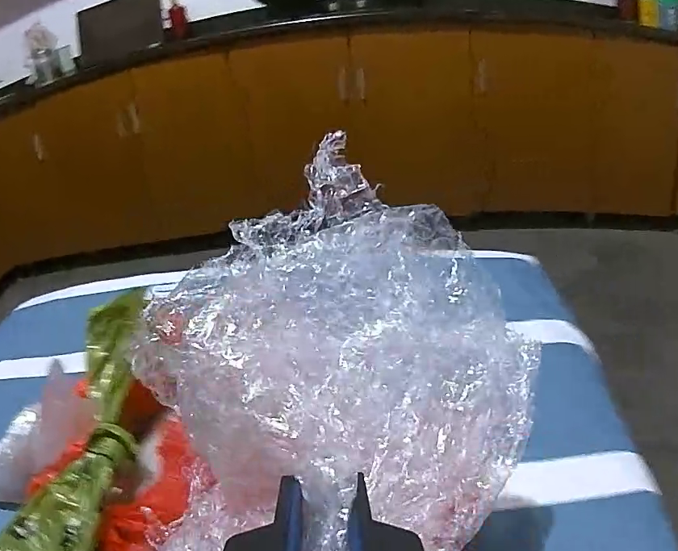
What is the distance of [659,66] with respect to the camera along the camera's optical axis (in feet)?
4.353

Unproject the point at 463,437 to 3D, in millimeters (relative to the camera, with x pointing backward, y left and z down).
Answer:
(-121, -33, 41)

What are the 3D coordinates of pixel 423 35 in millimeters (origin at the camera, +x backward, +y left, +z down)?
(-1394, -257, -747)

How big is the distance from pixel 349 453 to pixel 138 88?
1.687 metres

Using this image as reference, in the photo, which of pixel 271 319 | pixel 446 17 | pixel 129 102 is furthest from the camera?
pixel 129 102

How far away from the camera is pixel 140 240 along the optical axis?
1771 millimetres

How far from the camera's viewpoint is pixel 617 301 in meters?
1.247

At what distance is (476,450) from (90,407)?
218mm

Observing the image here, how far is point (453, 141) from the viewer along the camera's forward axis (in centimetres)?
154.9

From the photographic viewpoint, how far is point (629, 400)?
3.000 ft

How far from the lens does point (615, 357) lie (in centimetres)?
104.0

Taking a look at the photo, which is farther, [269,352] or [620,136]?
[620,136]

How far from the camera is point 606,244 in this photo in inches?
61.23

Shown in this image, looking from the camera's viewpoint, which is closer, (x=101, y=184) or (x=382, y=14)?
(x=382, y=14)

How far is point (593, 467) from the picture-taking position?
223 millimetres

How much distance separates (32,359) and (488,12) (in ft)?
4.932

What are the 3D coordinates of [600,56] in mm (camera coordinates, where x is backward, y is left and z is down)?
(-1349, -837, -752)

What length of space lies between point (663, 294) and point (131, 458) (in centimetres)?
149.1

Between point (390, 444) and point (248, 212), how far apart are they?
1.648m

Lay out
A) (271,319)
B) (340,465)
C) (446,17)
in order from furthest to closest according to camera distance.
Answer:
(446,17) → (271,319) → (340,465)

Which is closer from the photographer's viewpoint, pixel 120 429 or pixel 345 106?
pixel 120 429

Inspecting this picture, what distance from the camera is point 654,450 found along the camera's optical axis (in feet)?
2.582

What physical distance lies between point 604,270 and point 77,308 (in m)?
1.440
